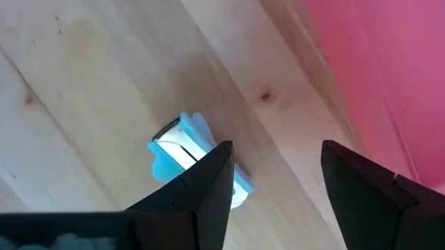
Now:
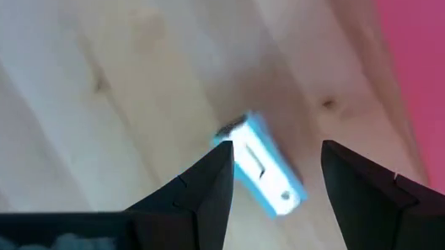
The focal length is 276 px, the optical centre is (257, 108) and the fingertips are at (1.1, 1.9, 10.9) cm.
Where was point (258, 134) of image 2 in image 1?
[190, 134]
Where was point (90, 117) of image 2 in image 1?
[25, 131]
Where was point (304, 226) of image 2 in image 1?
[257, 217]
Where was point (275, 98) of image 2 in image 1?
[213, 96]
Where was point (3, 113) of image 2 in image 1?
out of view
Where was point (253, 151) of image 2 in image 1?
[187, 150]
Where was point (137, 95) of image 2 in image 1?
[72, 104]
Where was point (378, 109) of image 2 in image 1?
[316, 97]
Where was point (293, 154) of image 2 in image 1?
[237, 150]
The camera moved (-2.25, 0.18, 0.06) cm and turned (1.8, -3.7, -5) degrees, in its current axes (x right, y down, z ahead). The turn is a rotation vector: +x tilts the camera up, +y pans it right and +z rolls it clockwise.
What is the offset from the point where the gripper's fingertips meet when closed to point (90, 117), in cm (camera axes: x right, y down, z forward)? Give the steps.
In image 1: (25, 131)
Lens distortion: small
Without the rotation = (25, 131) rotated by (-1.8, 3.7, 5) degrees = (52, 120)
Parallax in x = 52 - 90 = -38 px
Pixels from centre = 52 - 257 = -205 px
Depth = (focal length * move right - pixels from centre * move ahead) / parallax = (276 * (-2.25) - (-205) * 0.06) / (-38) = (-621 - (-12.3)) / (-38) = -608.7 / (-38) = 16.0 cm
Right of the camera = (x - centre x) * depth / focal length = (90 - 257) * 16.0 / 276 = -9.7 cm
Down from the camera = (y - centre y) * depth / focal length = (117 - 108) * 16.0 / 276 = 0.5 cm
From the fingertips = (right, down, depth) - fingertips = (-9.7, 0.5, 16.0) - (1.1, 1.9, 10.9) = (-10.8, -1.4, 5.1) cm
Between the fingers? no
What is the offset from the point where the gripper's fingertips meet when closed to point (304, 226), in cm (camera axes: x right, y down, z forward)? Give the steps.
In image 1: (257, 217)
Lens distortion: small
Without the rotation = (257, 217) rotated by (-1.8, 3.7, 5) degrees = (265, 228)
Parallax in x = 265 - 304 = -39 px
Pixels from centre = 265 - 257 = 8 px
Depth = (focal length * move right - pixels from centre * move ahead) / parallax = (276 * (-2.25) - 8 * 0.06) / (-39) = (-621 - 0.48) / (-39) = -621.48 / (-39) = 15.9 cm
Right of the camera = (x - centre x) * depth / focal length = (304 - 257) * 15.9 / 276 = 2.7 cm
Down from the camera = (y - centre y) * depth / focal length = (226 - 108) * 15.9 / 276 = 6.8 cm
From the fingertips = (right, down, depth) - fingertips = (2.7, 6.8, 15.9) - (1.1, 1.9, 10.9) = (1.6, 4.9, 5.0) cm
Between the fingers? no
